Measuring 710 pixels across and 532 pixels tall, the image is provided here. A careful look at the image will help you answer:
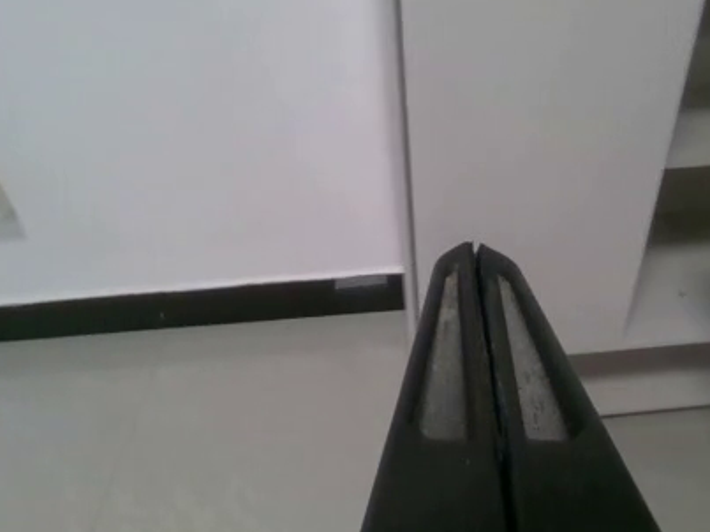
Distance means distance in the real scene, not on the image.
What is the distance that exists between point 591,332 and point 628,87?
22.8 cm

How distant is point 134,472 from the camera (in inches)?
23.95

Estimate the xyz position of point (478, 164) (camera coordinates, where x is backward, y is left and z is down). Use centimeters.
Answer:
(-40.6, -8.9, -7.3)

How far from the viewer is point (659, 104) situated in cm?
38.0

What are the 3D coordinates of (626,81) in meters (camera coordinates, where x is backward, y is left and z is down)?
(-0.372, -0.184, -0.126)

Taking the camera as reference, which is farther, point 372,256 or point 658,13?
point 372,256

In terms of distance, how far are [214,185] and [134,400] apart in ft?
0.854

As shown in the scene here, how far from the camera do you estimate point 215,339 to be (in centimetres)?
73.4

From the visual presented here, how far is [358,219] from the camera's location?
0.669 meters

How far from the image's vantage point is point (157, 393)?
0.679 m

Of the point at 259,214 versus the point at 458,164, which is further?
the point at 259,214

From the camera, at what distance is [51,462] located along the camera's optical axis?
63.0cm

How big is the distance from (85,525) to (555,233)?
20.36 inches

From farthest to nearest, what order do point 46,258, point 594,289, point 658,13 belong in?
point 46,258
point 594,289
point 658,13

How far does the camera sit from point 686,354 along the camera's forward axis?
0.598m

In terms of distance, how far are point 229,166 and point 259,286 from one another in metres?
0.150

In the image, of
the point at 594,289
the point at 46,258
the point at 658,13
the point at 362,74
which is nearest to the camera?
the point at 658,13

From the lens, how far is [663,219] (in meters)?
0.645

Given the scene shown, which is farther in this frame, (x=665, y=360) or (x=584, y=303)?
(x=665, y=360)

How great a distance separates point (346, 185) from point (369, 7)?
0.184 meters

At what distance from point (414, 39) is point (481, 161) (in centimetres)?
9.6

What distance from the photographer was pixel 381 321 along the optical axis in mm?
717

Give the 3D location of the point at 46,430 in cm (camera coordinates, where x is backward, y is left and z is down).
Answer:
(-66.1, 33.5, 18.1)
